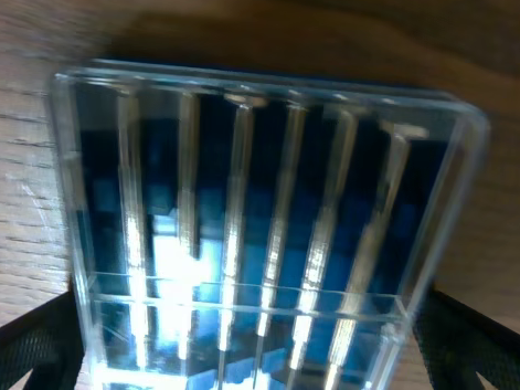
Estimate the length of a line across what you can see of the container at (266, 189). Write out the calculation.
Physical size ~ 8.9 cm
Edges: (69, 225), (452, 225)
Size in the image = 452 - 69 = 383 px
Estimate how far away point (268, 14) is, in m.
0.066
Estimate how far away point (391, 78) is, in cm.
7.1
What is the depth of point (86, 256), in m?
0.080
